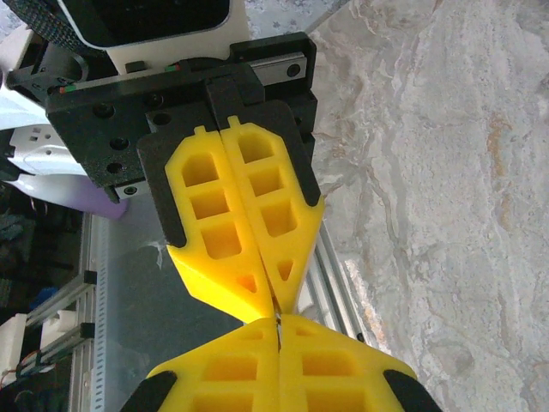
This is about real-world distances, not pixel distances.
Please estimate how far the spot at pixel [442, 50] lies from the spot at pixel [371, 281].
Around 0.289 m, point to point.
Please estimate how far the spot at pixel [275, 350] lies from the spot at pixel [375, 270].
Around 0.319 m, point to point.
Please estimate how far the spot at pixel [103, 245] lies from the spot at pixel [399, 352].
Around 0.687 m, point to point.
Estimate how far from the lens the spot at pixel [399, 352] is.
Looks like 0.328 m.
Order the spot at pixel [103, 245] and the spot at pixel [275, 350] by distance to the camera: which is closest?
The spot at pixel [275, 350] is in front.
